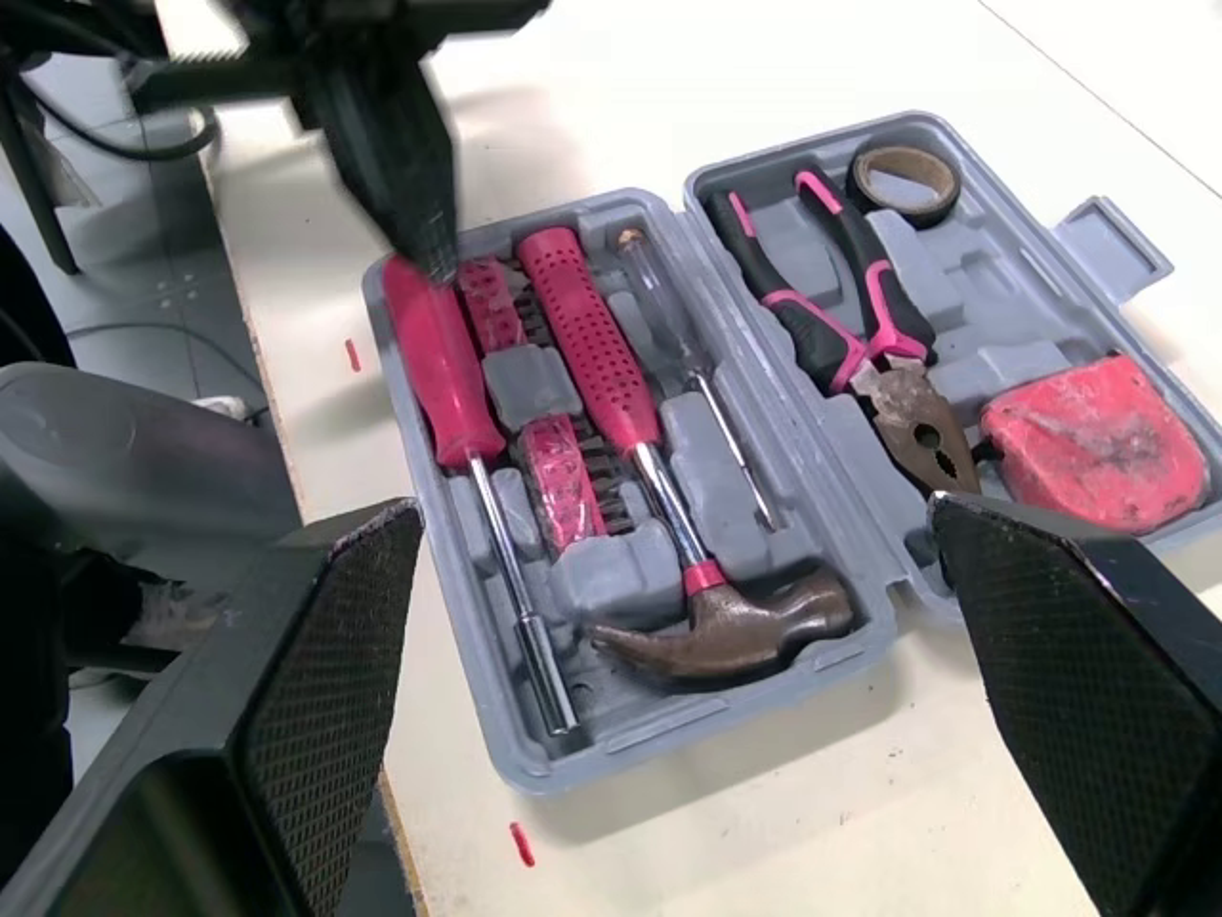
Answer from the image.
Any idea how far the tape roll located at column 913, row 182 is from the pliers located at column 881, row 367?
a: 0.097 m
b: 0.053 m
a
Teleop here, how wide is the tape roll so I can set the jaws?
a: 0.017 m
b: 0.011 m
c: 0.027 m
d: 0.044 m
d
